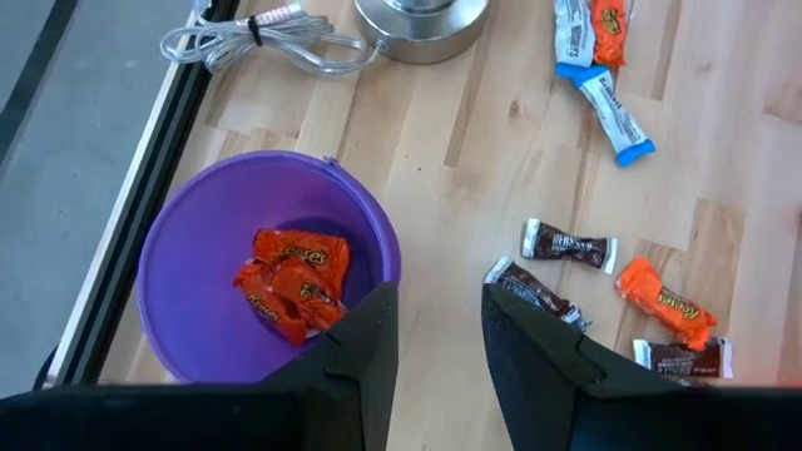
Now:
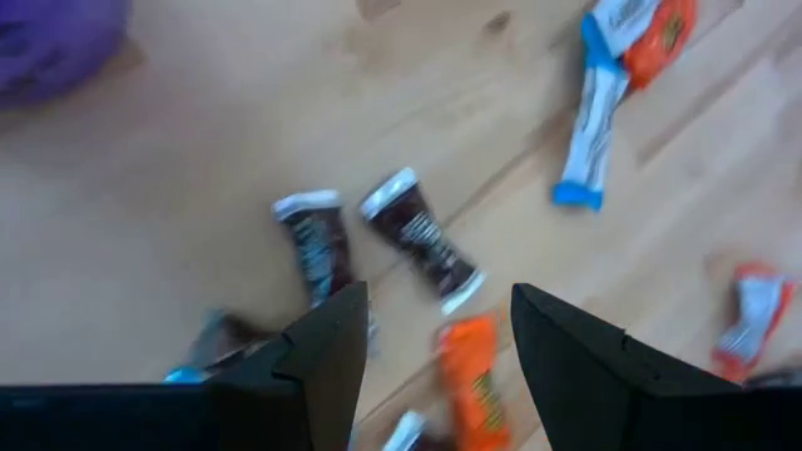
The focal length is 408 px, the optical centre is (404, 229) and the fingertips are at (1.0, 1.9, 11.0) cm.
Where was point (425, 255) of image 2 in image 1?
[573, 252]
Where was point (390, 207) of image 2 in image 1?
[537, 243]
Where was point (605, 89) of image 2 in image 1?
[598, 88]
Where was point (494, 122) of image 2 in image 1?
[553, 155]
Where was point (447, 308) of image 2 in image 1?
[608, 270]
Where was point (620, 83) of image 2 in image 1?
[605, 74]
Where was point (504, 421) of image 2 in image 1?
[697, 309]
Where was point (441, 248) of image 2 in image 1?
[579, 242]
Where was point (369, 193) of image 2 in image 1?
[521, 245]
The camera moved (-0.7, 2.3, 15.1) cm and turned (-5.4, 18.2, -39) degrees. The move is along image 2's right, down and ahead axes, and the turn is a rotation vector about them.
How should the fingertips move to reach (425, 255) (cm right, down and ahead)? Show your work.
In image 1: (573, 252)
Lens distortion: small
Without the rotation = (573, 252) rotated by (5.4, -18.2, 39) degrees = (408, 269)
Parallax in x = 408 - 425 = -17 px
Pixels from centre = 408 - 404 = 4 px
Depth = (focal length × move right - pixels from centre × move ahead) / parallax = (408 × (-0.7) - 4 × 15.1) / (-17) = (-285.6 - 60.4) / (-17) = -346 / (-17) = 20.4 cm
Right of the camera = (x - centre x) × depth / focal length = (425 - 404) × 20.4 / 408 = 1.1 cm
Down from the camera = (y - centre y) × depth / focal length = (255 - 229) × 20.4 / 408 = 1.3 cm
Offset = (right, down, depth) - fingertips = (1.1, 1.3, 20.4) - (1.0, 1.9, 11.0) = (0.1, -0.6, 9.4) cm
Between the fingers? no
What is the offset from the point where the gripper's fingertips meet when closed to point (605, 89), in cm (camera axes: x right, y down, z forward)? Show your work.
In image 1: (598, 88)
Lens distortion: small
Without the rotation = (598, 88) rotated by (5.4, -18.2, 39) degrees = (518, 166)
Parallax in x = 518 - 605 = -87 px
Pixels from centre = 518 - 404 = 114 px
Depth = (focal length × move right - pixels from centre × move ahead) / parallax = (408 × (-0.7) - 114 × 15.1) / (-87) = (-285.6 - 1721.4) / (-87) = -2007 / (-87) = 23.1 cm
Right of the camera = (x - centre x) × depth / focal length = (605 - 404) × 23.1 / 408 = 11.4 cm
Down from the camera = (y - centre y) × depth / focal length = (89 - 229) × 23.1 / 408 = -7.9 cm
Offset = (right, down, depth) - fingertips = (11.4, -7.9, 23.1) - (1.0, 1.9, 11.0) = (10.4, -9.8, 12.1) cm
Between the fingers? no
